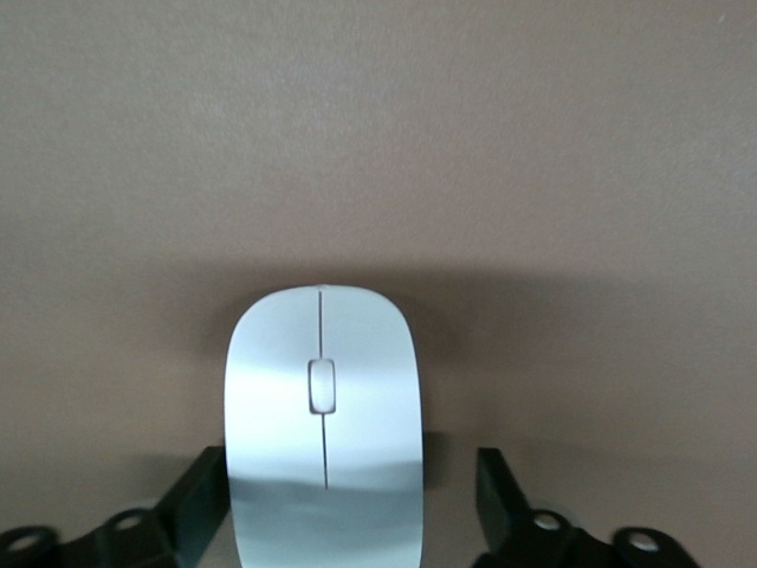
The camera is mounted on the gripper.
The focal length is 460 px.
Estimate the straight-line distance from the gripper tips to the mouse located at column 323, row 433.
0.035m from the fingertips.
